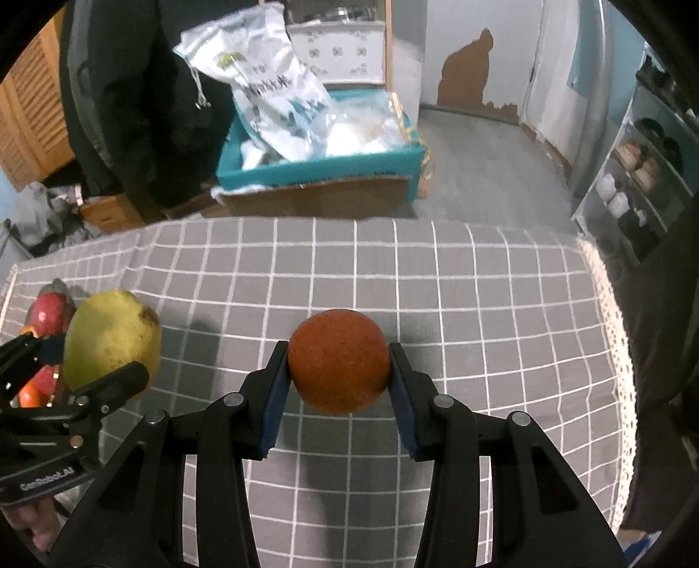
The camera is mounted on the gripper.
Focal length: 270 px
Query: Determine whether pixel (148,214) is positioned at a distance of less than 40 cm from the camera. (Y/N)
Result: N
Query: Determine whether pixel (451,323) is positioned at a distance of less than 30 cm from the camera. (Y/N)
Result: Y
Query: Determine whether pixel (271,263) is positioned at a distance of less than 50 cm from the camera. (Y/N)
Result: Y
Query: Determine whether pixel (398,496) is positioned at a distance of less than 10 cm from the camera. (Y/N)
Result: N
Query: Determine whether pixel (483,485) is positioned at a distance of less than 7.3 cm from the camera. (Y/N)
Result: N
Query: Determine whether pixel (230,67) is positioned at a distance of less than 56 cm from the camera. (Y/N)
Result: Y
